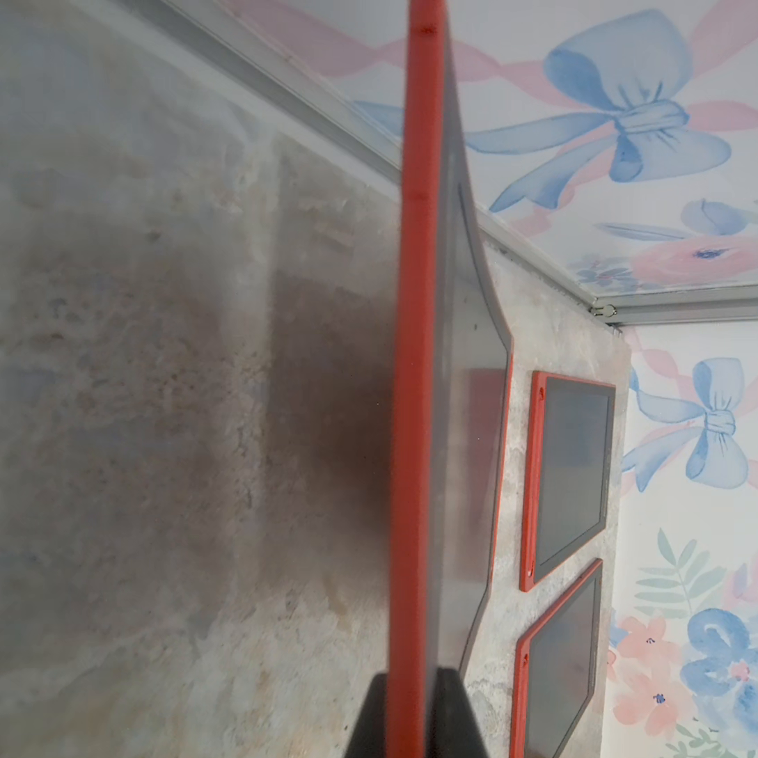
Operator: How big is the gap between the gripper tips and the red tablet at (x=572, y=407)? Report lengths in centimeters. Roughly is fine. Reply in plain English.
Robot: Around 32 centimeters to the red tablet at (x=572, y=407).
